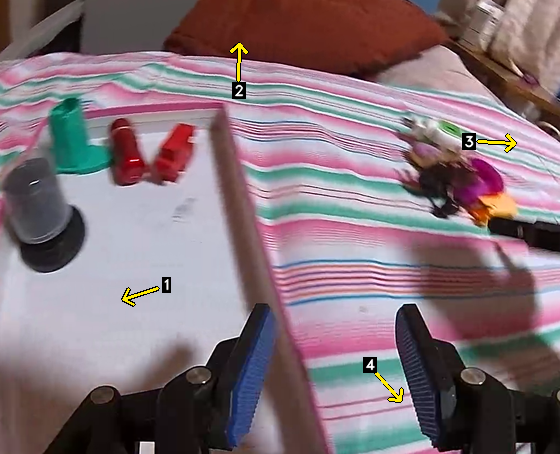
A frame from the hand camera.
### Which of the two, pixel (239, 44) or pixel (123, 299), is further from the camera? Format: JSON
{"answer": "pixel (239, 44)"}

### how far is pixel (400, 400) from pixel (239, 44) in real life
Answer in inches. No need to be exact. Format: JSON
{"answer_in": 22}

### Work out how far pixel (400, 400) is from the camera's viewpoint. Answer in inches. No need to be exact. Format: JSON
{"answer_in": 7}

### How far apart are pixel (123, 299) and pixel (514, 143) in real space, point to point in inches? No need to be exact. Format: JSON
{"answer_in": 27}

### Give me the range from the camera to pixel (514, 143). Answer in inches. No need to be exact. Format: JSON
{"answer_in": 21}

